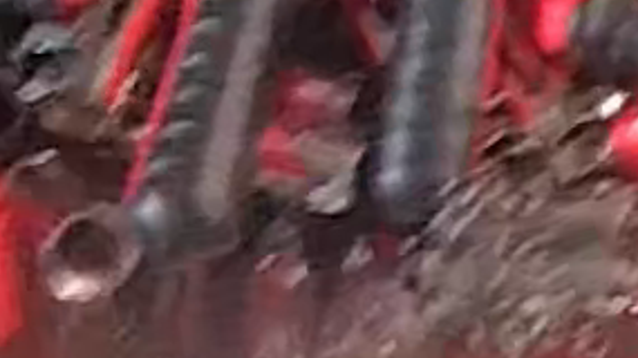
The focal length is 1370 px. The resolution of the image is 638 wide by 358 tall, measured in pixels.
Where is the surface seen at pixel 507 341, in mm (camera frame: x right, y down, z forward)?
(56, 48, 408)

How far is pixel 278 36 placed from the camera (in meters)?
0.440

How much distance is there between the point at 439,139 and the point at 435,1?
0.046 meters

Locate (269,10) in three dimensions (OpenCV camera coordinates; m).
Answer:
(-0.016, -0.054, 0.438)

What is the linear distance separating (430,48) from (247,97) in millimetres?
65

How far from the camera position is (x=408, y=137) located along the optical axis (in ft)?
1.442

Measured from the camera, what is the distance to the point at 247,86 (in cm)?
42.9

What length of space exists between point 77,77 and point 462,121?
126mm

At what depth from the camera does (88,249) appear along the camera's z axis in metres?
0.414

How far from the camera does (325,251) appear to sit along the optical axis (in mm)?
460

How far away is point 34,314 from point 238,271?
2.61 inches

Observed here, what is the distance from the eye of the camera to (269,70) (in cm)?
43.2

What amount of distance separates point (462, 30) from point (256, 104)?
0.074 meters

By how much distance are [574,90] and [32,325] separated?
0.629 feet

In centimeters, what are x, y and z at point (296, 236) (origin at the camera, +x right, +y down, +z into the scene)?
(-0.8, 1.9, 47.0)

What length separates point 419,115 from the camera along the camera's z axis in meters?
0.443

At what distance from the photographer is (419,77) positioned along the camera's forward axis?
447 mm
